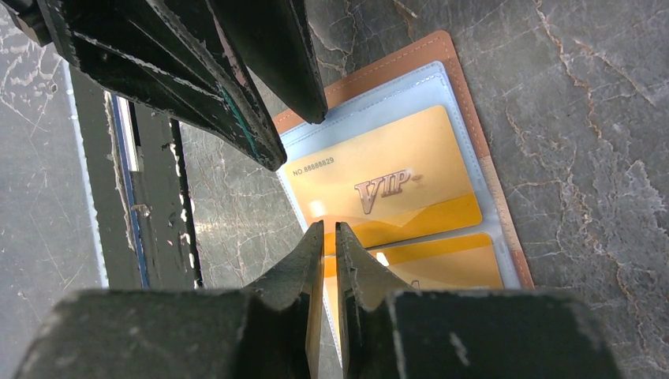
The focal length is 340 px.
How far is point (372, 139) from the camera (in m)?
0.154
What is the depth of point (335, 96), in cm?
17.2
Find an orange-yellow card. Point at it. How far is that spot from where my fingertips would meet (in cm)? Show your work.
Where the fingertips would meet: pixel (329, 229), depth ≈ 15.0 cm
Orange-yellow card: pixel (384, 181), depth ≈ 15.8 cm
Forward = object depth - fingertip depth = 15.8 - 15.0 = 0.8 cm
Right of the fingertips ≈ 2.5 cm
Down from the fingertips ≈ -2.1 cm
Straight-line distance = √(forward² + right² + down²) = √(0.8² + 2.5² + (-2.1)²) = 3.4 cm
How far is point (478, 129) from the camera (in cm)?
14.4
